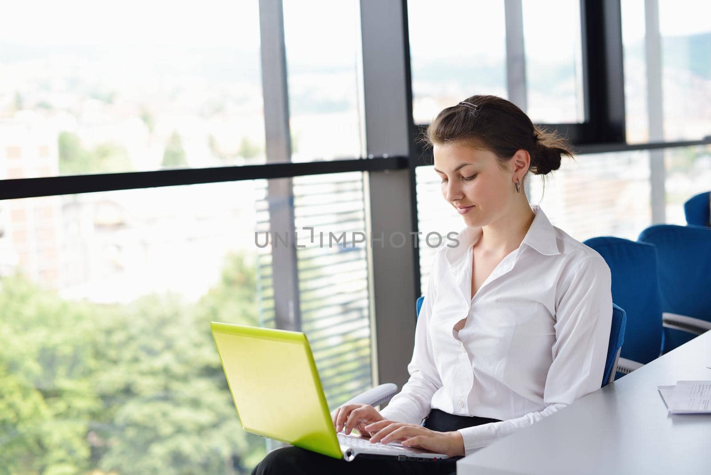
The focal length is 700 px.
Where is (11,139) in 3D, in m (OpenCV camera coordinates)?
(-1.02, -0.29, 2.07)

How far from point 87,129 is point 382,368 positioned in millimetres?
1516

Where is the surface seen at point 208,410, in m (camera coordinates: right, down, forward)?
(-0.56, 0.66, 2.65)

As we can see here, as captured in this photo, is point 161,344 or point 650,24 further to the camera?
point 650,24

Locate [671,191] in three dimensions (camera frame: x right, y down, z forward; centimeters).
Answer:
(255, -37, 564)

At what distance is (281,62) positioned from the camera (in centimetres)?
269

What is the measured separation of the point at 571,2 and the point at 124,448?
3622 mm

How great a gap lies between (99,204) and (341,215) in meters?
0.98

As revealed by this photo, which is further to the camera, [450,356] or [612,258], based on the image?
[612,258]

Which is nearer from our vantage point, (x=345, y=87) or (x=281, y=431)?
(x=281, y=431)

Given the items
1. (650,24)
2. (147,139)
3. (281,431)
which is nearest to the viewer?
(281,431)

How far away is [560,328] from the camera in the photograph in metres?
1.73

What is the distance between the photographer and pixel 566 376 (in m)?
1.68

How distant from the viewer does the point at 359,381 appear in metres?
3.00

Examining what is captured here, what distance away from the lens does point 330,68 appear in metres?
2.83

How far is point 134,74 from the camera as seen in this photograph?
7.66 ft

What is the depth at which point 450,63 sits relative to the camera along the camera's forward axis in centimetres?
335

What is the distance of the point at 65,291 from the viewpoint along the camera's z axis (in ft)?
7.27

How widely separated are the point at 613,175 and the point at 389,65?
8.80 feet

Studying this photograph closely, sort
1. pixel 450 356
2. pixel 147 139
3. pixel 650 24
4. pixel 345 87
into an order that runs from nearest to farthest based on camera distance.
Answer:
pixel 450 356 → pixel 147 139 → pixel 345 87 → pixel 650 24

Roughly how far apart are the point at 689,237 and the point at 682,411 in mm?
1740

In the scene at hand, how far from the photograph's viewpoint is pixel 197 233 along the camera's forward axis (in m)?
2.51

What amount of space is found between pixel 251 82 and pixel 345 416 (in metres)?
1.39
